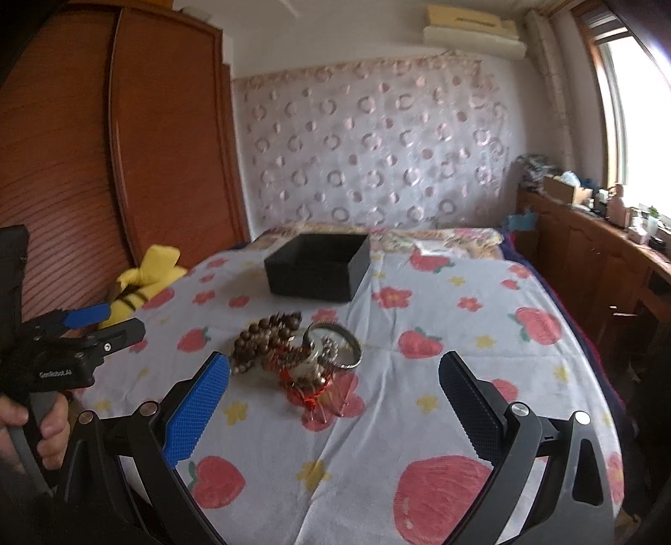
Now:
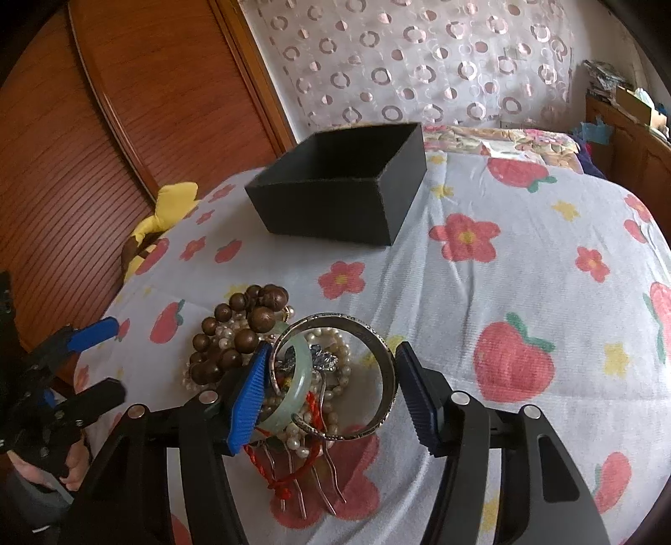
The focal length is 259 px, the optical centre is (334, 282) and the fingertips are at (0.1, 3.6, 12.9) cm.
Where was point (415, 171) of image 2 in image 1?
[365, 263]
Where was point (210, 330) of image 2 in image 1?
[247, 337]
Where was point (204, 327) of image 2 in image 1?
[243, 336]
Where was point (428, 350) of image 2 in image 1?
[375, 341]
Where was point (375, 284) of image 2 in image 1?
[344, 318]
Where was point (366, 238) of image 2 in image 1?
[336, 298]
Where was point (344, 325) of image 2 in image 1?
[334, 328]
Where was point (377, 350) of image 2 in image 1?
[351, 339]
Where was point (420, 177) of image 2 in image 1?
[366, 267]
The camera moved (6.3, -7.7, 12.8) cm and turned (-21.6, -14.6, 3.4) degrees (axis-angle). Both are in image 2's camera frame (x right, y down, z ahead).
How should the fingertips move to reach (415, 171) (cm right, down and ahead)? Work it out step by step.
In image 1: (365, 263)
Lens distortion: too large to triangulate
Depth ≈ 20.3 cm
Right of the camera ≈ 7.1 cm
Down from the camera ≈ -9.7 cm
Offset = (right, down, depth) - fingertips = (7.1, -9.7, 20.3) - (0.1, 3.6, 12.9) = (7.0, -13.3, 7.4) cm
Between the fingers? no
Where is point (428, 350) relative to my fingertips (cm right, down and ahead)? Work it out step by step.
In image 1: (375, 341)
Lens distortion: small
Corrected for the turn = (375, 341) rotated by (21.6, 14.6, -3.4) degrees = (448, 237)
Parallax in y = 237 - 350 = -113 px
Pixels from centre = 237 - 282 = -45 px
Depth = (focal length × move down - pixels from centre × move ahead) / parallax = (259 × (-7.7) - (-45) × 12.8) / (-113) = (-1994.3 - (-576)) / (-113) = -1418.3 / (-113) = 12.6 cm
Right of the camera ≈ 4.9 cm
Down from the camera ≈ 3.5 cm
Offset = (right, down, depth) - fingertips = (4.9, 3.5, 12.6) - (0.1, 3.6, 12.9) = (4.8, -0.1, -0.3) cm
Between the fingers? maybe
